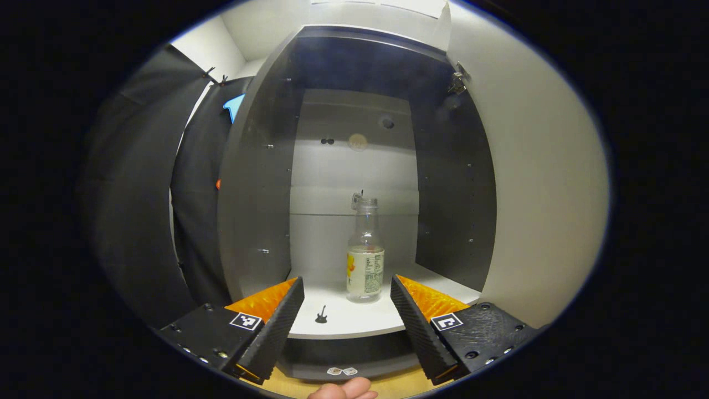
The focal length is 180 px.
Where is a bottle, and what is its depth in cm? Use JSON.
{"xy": [365, 245], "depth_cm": 25.4}
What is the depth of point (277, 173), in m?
0.278
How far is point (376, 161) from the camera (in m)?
0.452
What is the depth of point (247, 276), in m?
0.141
